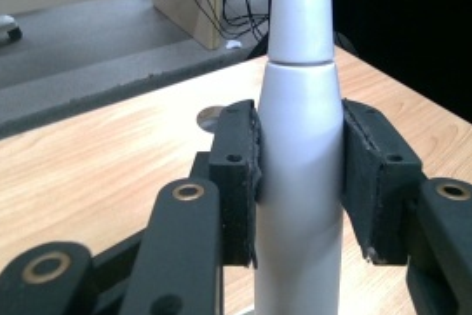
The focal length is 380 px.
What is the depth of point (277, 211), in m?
0.096
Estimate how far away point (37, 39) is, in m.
1.615
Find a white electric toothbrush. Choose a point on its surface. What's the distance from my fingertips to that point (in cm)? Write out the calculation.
Where the fingertips would meet: at (292, 133), depth ≈ 11.2 cm
White electric toothbrush: at (300, 107), depth ≈ 9.0 cm
Forward = object depth - fingertip depth = 9.0 - 11.2 = -2.2 cm
Right of the fingertips ≈ 0.0 cm
Down from the fingertips ≈ -0.8 cm
Total distance = √(forward² + right² + down²) = √((-2.2)² + 0.0² + (-0.8)²) = 2.3 cm
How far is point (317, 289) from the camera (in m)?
0.104
